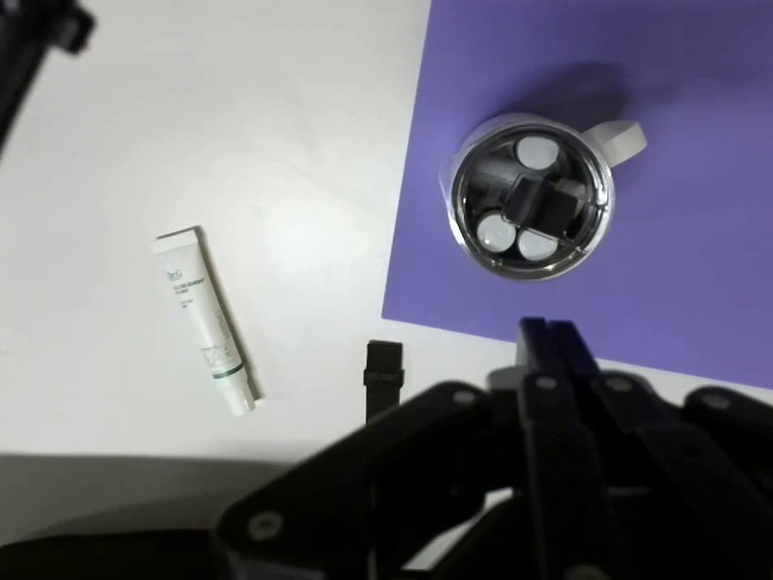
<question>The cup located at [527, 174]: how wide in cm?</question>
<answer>8.9</answer>
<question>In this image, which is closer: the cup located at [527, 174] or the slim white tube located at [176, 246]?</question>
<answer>cup</answer>
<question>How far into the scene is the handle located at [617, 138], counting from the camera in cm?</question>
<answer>31.7</answer>
